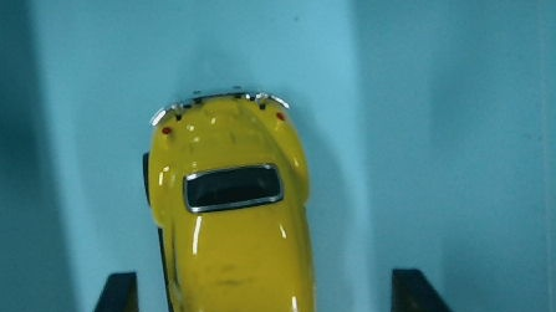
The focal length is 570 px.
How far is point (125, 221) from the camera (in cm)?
18.1
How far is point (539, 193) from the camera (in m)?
0.192
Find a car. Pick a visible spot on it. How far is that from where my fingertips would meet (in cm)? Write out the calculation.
Where the fingertips would meet: pixel (264, 301), depth ≈ 16.0 cm
Car: pixel (224, 163), depth ≈ 15.3 cm
Forward = object depth - fingertip depth = 15.3 - 16.0 = -0.7 cm
Right of the fingertips ≈ -1.1 cm
Down from the fingertips ≈ -3.9 cm
Total distance = √(forward² + right² + down²) = √((-0.7)² + (-1.1)² + (-3.9)²) = 4.1 cm
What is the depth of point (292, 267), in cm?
14.7
